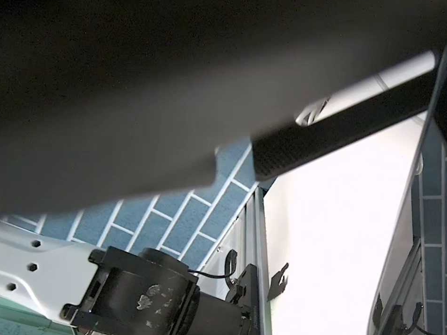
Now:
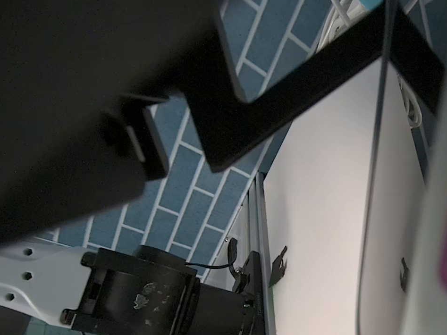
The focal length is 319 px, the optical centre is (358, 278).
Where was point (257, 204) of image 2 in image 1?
[256, 218]
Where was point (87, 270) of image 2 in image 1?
[93, 266]
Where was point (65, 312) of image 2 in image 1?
[67, 307]
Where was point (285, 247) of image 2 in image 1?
[286, 264]
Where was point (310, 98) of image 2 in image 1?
moved
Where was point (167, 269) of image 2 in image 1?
[173, 273]
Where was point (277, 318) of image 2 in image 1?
[274, 332]
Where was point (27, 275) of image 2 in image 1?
[32, 267]
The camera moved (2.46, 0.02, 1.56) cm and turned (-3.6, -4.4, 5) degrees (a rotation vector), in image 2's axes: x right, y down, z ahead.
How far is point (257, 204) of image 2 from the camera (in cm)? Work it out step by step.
In image 1: (256, 218)
Lens distortion: small, but non-square pixels can throw off triangulation
Depth by eye ≈ 50.7 cm
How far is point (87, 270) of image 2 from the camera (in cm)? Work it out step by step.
In image 1: (93, 266)
Lens distortion: small
With the camera's turn undone = (93, 266) rotated by (3.6, 4.4, -5) degrees = (131, 268)
Parallax in x = 131 − 87 = 44 px
Pixels from centre = 131 − 358 = -227 px
Depth = (focal length × move right − pixels from centre × move ahead) / parallax = (319 × 2.46 − (-227) × 1.56) / 44 = (784.74 − (-354.12)) / 44 = 1138.86 / 44 = 25.9 cm
